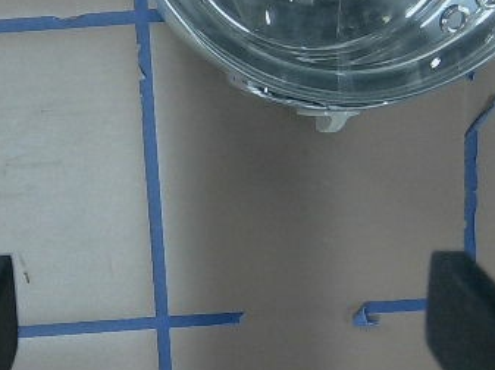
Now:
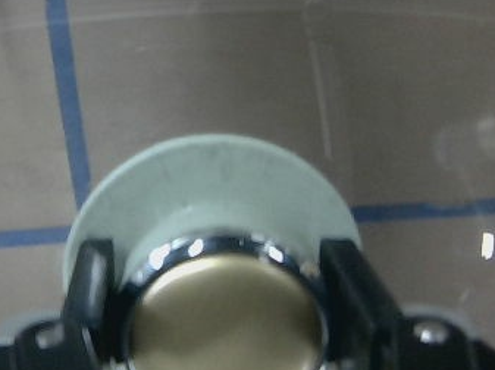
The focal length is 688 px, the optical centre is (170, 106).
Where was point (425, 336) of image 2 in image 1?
on the gripper
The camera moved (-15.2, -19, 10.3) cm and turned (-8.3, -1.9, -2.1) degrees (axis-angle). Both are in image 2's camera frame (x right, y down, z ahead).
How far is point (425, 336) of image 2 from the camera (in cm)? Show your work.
Match in image 1: it moves with the camera, so can't triangulate
Estimated depth ~ 10.7 cm
